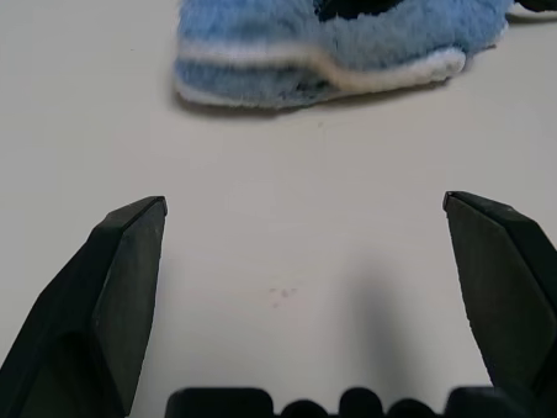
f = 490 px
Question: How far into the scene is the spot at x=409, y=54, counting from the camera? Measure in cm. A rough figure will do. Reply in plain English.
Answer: About 22 centimetres from the camera.

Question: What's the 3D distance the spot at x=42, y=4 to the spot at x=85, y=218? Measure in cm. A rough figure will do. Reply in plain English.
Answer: 16 centimetres

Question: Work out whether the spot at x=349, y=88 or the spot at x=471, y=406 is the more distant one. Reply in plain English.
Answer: The spot at x=349, y=88 is the more distant one.

